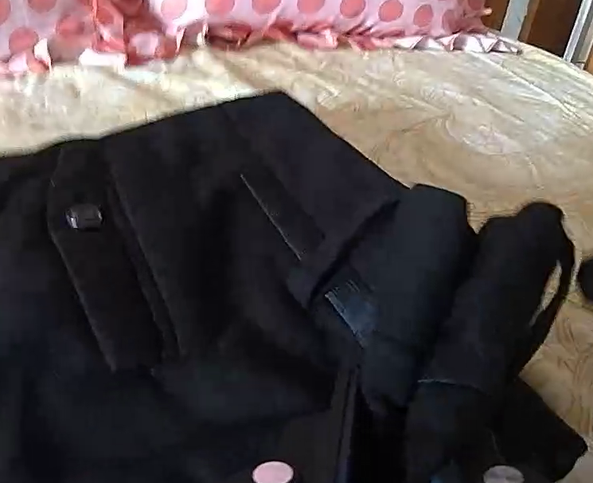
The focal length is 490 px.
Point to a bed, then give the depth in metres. 495,127, 0.350 m
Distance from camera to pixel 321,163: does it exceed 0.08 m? Yes
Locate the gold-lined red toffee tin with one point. Not found
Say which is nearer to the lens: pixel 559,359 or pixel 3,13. Pixel 559,359
